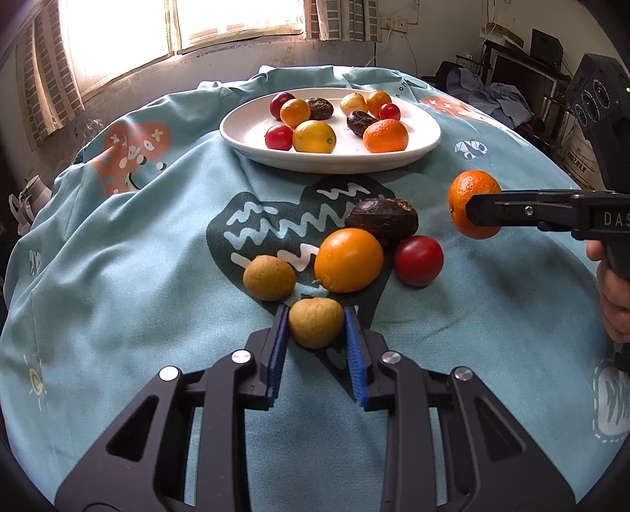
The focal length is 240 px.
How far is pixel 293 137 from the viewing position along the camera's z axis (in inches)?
7.96

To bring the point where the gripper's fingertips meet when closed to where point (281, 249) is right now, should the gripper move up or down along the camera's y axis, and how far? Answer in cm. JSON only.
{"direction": "up", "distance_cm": 3.5}

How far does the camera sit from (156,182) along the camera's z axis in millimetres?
194

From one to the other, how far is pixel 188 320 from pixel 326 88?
379 mm

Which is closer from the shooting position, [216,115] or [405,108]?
[405,108]

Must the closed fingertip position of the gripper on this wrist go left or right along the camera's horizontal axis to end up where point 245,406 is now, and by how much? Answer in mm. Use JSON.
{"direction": "left", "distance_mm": 22}

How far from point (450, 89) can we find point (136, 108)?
1.428 metres

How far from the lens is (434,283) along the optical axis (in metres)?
0.142

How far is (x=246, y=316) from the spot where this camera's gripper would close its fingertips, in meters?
0.039

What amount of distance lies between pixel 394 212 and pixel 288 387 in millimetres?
113

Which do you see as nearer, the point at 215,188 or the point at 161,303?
the point at 161,303

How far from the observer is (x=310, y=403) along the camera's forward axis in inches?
3.94

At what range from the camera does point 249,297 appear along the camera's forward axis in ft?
0.459

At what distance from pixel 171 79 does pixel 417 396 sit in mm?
1166

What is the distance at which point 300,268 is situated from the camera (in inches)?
5.98

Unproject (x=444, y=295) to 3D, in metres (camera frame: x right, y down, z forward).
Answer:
(0.082, 0.029, 0.136)

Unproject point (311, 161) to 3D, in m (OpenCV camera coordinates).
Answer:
(-0.003, -0.066, 0.174)

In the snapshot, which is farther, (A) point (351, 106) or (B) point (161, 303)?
(A) point (351, 106)

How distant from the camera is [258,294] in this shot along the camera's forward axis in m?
0.128

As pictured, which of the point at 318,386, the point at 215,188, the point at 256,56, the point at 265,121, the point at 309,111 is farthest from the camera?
the point at 256,56

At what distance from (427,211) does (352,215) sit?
75 mm

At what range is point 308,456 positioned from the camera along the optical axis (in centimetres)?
8.3

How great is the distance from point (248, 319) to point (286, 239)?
5.6 cm

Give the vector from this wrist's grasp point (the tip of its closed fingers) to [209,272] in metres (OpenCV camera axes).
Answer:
(-0.068, -0.020, 0.016)

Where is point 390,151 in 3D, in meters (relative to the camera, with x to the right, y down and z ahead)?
(0.071, -0.092, 0.205)

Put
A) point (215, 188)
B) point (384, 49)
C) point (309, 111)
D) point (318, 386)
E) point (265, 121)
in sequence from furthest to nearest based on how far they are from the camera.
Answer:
1. point (384, 49)
2. point (265, 121)
3. point (309, 111)
4. point (215, 188)
5. point (318, 386)

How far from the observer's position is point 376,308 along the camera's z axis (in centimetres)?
13.4
